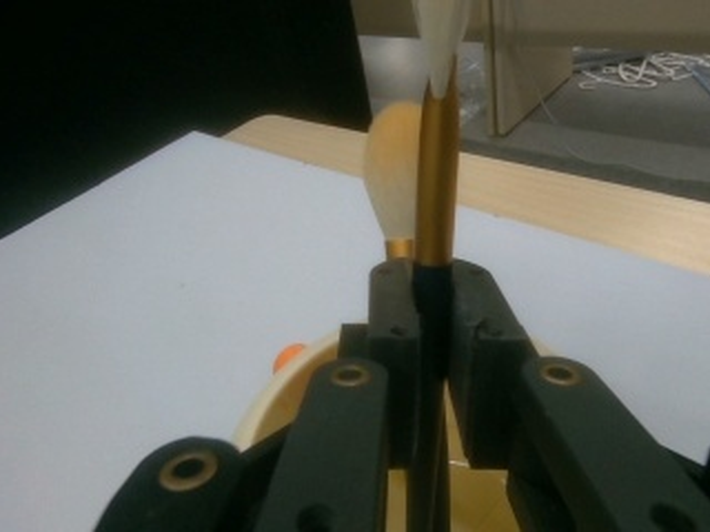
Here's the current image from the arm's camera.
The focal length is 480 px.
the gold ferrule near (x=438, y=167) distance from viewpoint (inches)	3.4
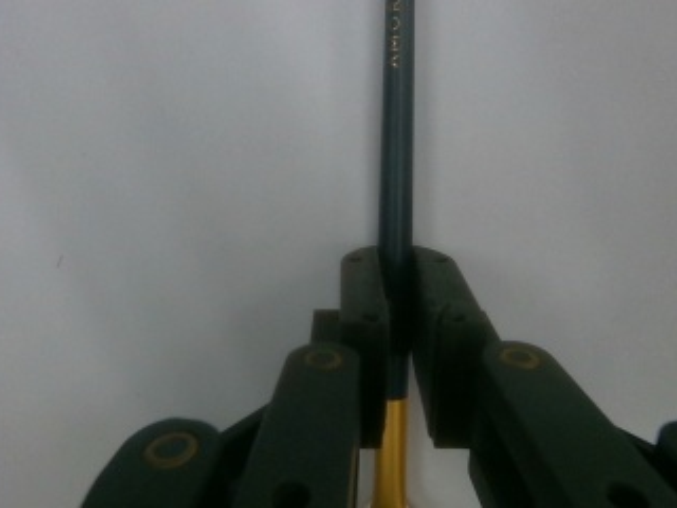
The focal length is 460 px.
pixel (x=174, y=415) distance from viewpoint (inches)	4.5
